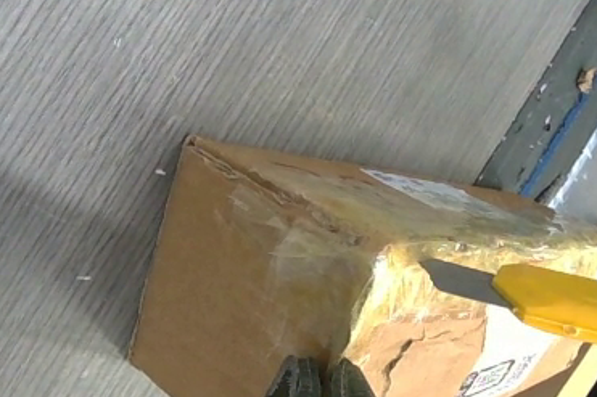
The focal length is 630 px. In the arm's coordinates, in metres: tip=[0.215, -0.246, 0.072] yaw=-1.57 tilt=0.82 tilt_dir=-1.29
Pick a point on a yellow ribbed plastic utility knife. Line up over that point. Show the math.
Yellow ribbed plastic utility knife: pixel (565, 304)
Going straight down, the gripper lands at: (176, 269)
Offset right in the image ≈ 0.033 m
Offset up in the image ≈ 0.023 m (measured in the arm's xy plane; from this camera angle, the point appears below the landing spot)
Image right, in the arm's axes = (cos(yaw), sin(yaw)) = (cos(-1.57), sin(-1.57)) = (0.001, -1.000)
Image up, in the arm's axes = (-sin(yaw), cos(yaw)) = (1.000, 0.001)
Move = offset right × image right + offset up × image up = 0.033 × (0.001, -1.000) + 0.023 × (1.000, 0.001) = (0.023, -0.033) m
New position = tip + move = (0.215, -0.246) + (0.023, -0.033) = (0.238, -0.279) m
Length of the move = √(0.023² + (-0.033)²) = 0.040 m
Already lined up (within 0.02 m)? 0.040 ≥ 0.02, so no
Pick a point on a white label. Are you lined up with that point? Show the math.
White label: pixel (515, 347)
Going straight down, the gripper lands at: (176, 269)
Offset right in the image ≈ 0.088 m
Offset up in the image ≈ -0.047 m
Image right, in the arm's axes = (cos(yaw), sin(yaw)) = (cos(-1.57), sin(-1.57)) = (0.001, -1.000)
Image up, in the arm's axes = (-sin(yaw), cos(yaw)) = (1.000, 0.001)
Move = offset right × image right + offset up × image up = 0.088 × (0.001, -1.000) + (-0.047) × (1.000, 0.001) = (-0.047, -0.088) m
New position = tip + move = (0.215, -0.246) + (-0.047, -0.088) = (0.168, -0.334) m
Length of the move = √((-0.047)² + (-0.088)²) = 0.100 m
Lined up (within 0.02 m)? 0.100 ≥ 0.02, so no
